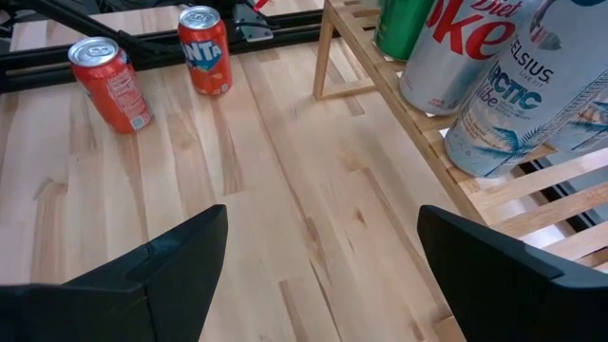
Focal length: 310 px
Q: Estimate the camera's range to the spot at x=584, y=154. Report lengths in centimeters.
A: roughly 27.8 cm
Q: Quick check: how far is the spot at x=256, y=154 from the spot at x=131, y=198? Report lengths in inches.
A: roughly 6.8 in
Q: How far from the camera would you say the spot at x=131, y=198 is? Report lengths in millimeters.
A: roughly 395 mm
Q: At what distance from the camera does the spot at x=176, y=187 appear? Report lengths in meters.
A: roughly 0.408 m
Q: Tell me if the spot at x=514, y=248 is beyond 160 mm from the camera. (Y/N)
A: N
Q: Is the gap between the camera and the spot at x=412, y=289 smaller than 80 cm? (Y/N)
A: Y
